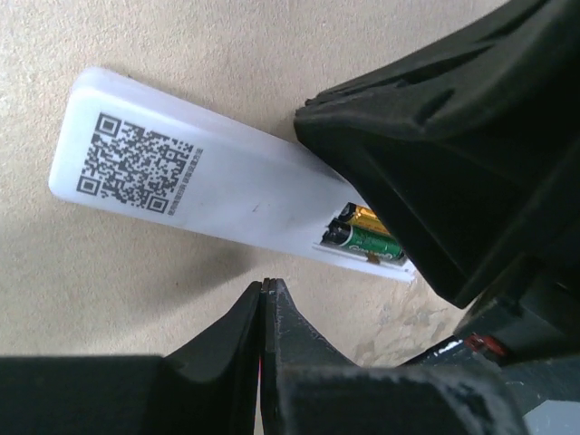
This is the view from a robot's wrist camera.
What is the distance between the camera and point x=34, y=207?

0.123 m

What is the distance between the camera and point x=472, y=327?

0.087 m

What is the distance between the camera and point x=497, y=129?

0.068 m

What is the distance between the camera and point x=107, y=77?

0.106 m

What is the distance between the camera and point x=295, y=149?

0.131 m

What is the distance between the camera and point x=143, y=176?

0.112 m

